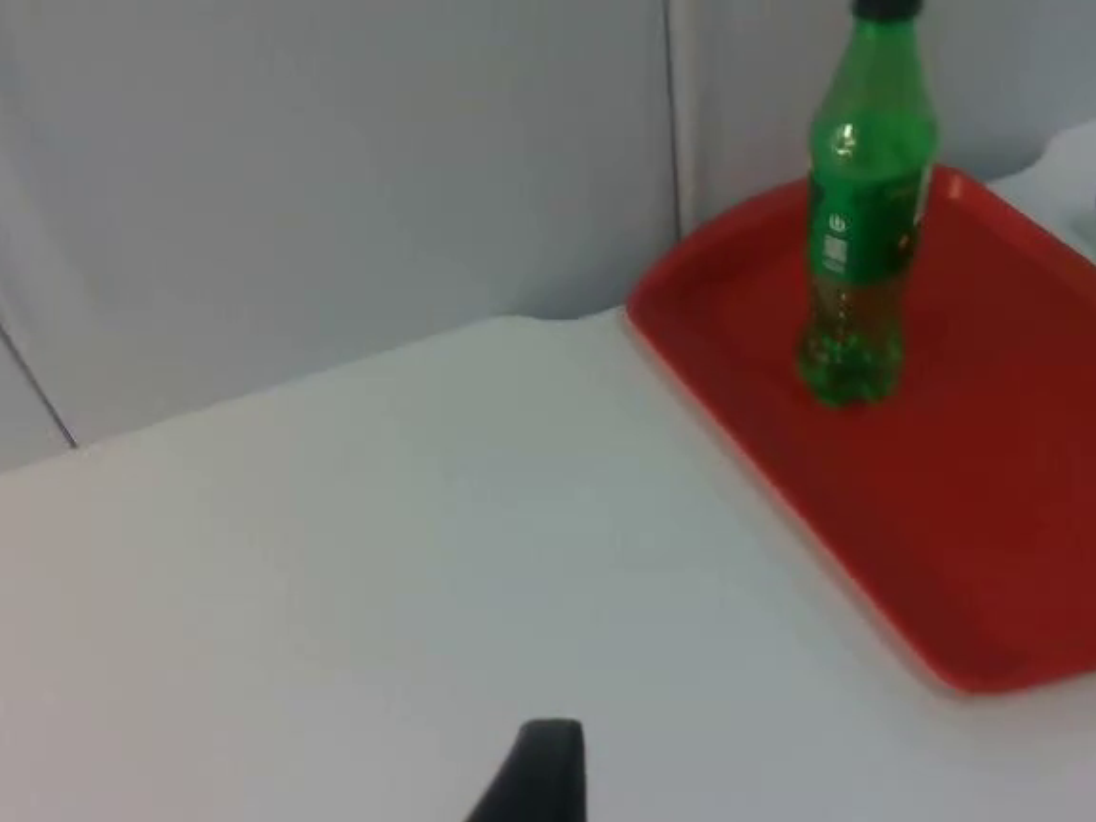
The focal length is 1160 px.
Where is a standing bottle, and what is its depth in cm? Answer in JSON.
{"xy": [861, 210], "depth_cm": 55.5}
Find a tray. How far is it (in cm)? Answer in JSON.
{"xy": [1030, 495], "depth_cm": 60.6}
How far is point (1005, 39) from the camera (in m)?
0.754
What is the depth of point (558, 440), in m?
0.669
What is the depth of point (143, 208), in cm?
61.3
